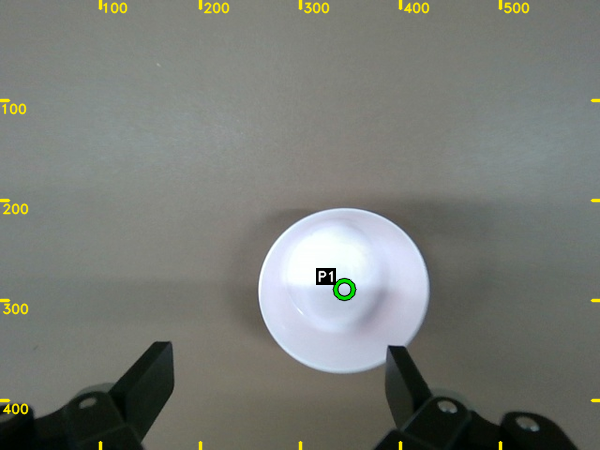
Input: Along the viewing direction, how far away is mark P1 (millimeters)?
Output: 297mm.
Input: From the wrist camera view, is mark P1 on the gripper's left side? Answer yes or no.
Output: No.
